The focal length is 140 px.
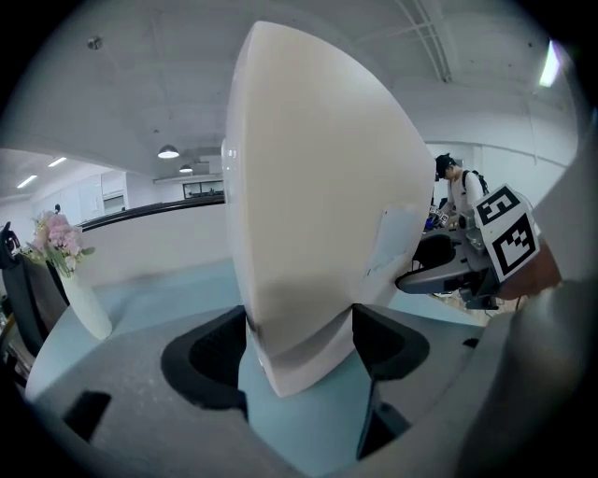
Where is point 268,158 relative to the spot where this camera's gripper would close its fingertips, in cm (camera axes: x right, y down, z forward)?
(-1.8, -8.1, -6.5)

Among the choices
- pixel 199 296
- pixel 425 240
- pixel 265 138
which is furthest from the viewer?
pixel 199 296

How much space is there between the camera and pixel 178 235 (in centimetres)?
44.2

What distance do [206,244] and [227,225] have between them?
117 millimetres

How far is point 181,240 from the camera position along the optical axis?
45.1cm

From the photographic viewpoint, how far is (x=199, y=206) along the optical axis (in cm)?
46.6

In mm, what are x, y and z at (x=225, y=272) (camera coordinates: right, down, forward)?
(-267, 135, 476)

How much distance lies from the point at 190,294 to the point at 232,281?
139mm

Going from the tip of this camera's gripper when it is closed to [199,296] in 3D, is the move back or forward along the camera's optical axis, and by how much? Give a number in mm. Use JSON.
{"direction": "forward", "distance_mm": 232}

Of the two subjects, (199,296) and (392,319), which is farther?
(199,296)

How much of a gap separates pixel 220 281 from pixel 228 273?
0.055m

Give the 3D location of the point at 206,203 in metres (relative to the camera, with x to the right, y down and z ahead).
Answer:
(-0.355, -0.127, 0.479)

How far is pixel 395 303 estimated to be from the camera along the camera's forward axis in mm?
314

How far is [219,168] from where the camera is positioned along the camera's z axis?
5.303m

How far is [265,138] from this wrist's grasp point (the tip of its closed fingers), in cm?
11.2

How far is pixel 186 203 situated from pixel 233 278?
0.344 meters

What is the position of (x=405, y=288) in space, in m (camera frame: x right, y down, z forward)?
(0.133, 0.065, 0.144)

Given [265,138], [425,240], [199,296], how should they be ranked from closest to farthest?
[265,138] → [425,240] → [199,296]

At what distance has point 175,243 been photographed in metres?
0.438

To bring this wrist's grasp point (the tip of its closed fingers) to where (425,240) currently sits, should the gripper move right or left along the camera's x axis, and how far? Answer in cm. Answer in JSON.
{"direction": "right", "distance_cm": 19.4}

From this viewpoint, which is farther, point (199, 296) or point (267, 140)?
point (199, 296)

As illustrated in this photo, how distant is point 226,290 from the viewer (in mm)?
382

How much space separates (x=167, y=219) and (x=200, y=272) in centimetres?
23.3

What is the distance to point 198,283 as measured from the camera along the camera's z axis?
0.397 meters

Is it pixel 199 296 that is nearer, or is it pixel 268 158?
pixel 268 158

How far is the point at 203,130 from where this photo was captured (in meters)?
3.421

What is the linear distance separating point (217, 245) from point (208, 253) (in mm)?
50
